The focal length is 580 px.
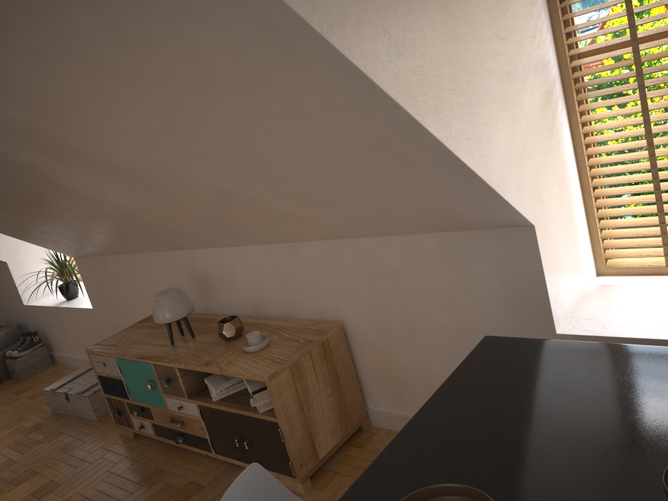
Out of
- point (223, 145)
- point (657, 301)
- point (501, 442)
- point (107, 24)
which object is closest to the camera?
point (501, 442)

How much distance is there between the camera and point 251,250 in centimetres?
334

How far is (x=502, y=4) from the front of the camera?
2.15 metres

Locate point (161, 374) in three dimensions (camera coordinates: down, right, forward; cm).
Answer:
(83, -97, 324)

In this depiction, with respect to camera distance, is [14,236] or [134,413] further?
[14,236]

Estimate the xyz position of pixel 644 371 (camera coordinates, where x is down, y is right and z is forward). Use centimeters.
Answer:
(36, 76, 141)

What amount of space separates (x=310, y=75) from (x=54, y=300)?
16.5 ft

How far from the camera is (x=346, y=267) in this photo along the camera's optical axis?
2924 mm

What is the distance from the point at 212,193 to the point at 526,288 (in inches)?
55.3

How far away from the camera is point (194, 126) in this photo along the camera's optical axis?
1963mm

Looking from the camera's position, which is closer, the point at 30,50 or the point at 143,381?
the point at 30,50

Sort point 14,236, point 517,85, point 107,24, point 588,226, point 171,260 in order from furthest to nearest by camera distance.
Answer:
point 14,236 → point 171,260 → point 588,226 → point 517,85 → point 107,24

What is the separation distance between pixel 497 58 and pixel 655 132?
2.66 feet

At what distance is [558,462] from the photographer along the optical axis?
3.89ft

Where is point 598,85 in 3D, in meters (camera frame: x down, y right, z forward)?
(-0.62, 1.17, 2.56)

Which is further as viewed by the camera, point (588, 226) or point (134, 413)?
point (134, 413)

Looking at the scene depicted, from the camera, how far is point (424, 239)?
8.45ft

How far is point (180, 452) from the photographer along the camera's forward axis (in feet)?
11.3

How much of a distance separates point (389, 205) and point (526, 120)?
2.04 ft

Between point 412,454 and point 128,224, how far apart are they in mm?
2536

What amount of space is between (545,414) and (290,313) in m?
2.10

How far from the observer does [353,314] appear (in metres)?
3.00

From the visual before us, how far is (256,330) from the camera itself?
128 inches
